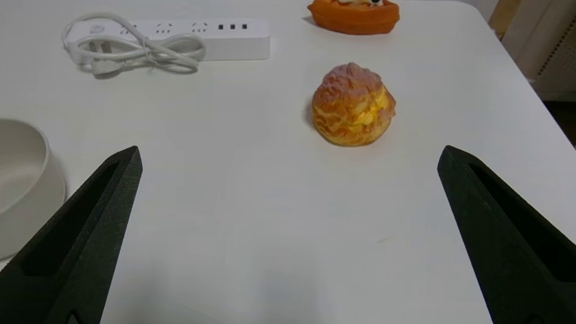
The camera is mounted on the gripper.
Operator: Need the camera-distance difference: the surface at (284, 168) minus the surface at (242, 245).
Robot: 0.062 m
Operator: Tell me how far into the scene the surface at (159, 81) sits, measured from the camera.
Robot: 0.443 m
Operator: depth of the surface at (206, 266)
Robot: 0.281 m
Operator: How much is the distance from the surface at (284, 168) to the surface at (253, 216)?
Robot: 0.061 m
Operator: The surface at (253, 216) is how far from the camera?
Robot: 0.318 m
Operator: what's the real distance the surface at (242, 245) to the surface at (6, 236)
Robot: 0.167 m
Operator: Depth to the surface at (6, 236), please.
Robot: 0.251 m
Operator: Compute the depth of the surface at (17, 120) in camera coordinates.
Robot: 0.298 m
